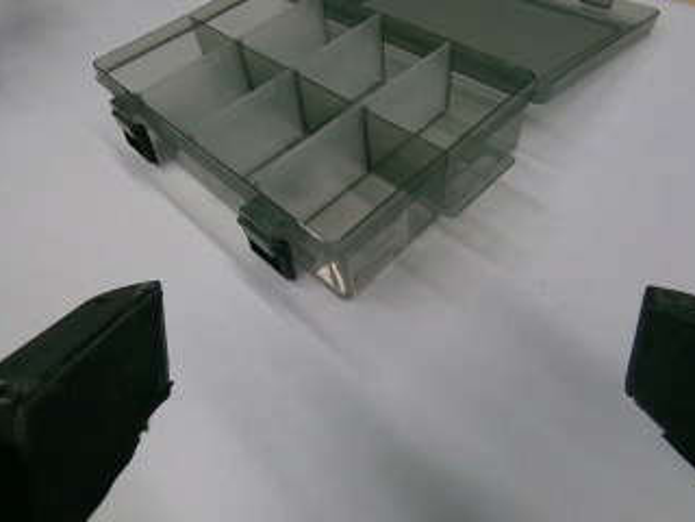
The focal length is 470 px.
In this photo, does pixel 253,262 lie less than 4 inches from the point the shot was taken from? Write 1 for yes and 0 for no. 0
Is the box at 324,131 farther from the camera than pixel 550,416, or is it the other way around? Farther: the box at 324,131
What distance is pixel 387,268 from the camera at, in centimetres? The camera is 20.8 centimetres from pixel 387,268.
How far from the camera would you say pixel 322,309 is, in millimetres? Estimated at 199 millimetres.
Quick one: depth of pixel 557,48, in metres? About 0.283 metres from the camera.
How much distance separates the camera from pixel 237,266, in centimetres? Approximately 21.8 centimetres.
